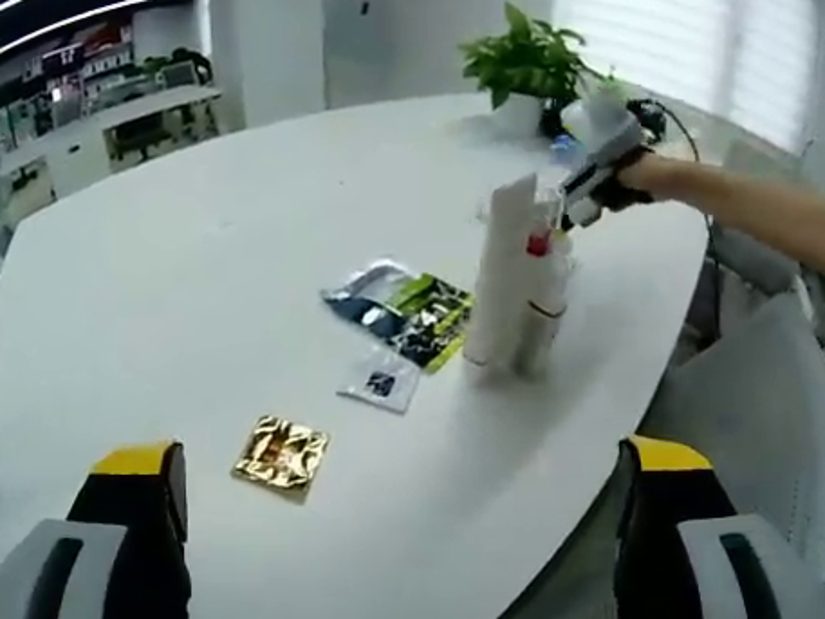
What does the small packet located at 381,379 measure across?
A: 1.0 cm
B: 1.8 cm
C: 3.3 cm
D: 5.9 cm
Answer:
D
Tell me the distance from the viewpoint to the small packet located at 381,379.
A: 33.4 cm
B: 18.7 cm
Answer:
A
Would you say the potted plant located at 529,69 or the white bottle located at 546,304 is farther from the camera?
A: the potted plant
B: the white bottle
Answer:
A
